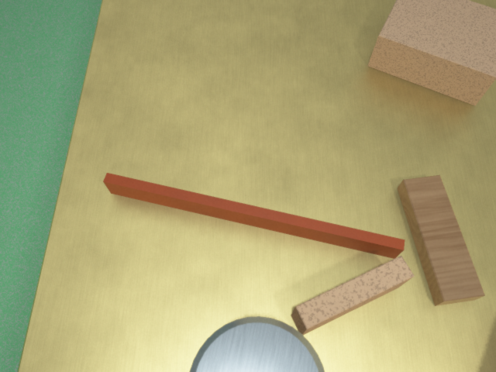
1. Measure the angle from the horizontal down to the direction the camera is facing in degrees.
64
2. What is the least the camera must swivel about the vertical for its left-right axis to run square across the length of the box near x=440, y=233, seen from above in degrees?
8
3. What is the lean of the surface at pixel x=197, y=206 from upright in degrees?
1
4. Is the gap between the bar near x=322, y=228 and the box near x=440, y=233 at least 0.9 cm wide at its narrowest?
Yes.
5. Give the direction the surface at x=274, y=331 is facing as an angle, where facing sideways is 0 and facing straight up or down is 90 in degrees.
90
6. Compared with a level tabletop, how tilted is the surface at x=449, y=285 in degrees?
0
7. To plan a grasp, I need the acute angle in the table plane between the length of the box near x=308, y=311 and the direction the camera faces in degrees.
65
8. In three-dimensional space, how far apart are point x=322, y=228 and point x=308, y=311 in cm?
7.3
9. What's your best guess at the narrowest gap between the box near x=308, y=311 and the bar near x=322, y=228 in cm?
1.0
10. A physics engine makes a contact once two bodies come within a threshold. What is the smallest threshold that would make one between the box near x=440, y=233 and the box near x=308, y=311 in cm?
2.5
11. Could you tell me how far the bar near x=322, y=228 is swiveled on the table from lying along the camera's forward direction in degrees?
76
